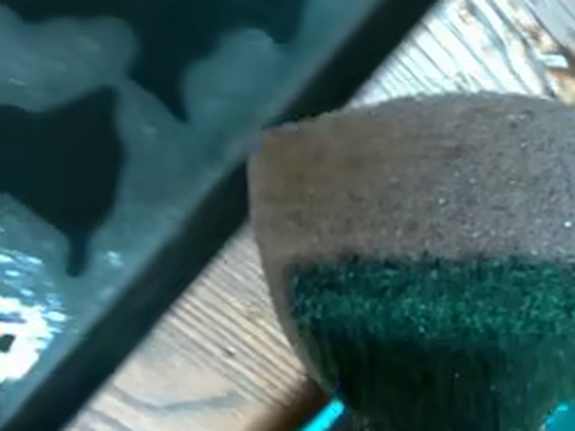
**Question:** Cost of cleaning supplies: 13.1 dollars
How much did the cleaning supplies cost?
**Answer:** The cleaning supplies cost 13.1 dollars.

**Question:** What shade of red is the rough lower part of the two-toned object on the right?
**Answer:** It isn't red; the rough lower part is dark green.

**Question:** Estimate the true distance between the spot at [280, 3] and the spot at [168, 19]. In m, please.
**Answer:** Roughly 0.032 meters.

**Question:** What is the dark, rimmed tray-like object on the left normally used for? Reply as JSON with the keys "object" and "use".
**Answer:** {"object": "tray", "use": "holding or carrying things"}

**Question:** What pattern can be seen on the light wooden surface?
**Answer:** It has streaky wood grain lines running across it.

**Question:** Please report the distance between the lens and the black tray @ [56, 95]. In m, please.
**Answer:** Roughly 0.227 meters.

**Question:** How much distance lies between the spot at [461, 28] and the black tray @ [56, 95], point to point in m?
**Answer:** Roughly 0.122 meters.

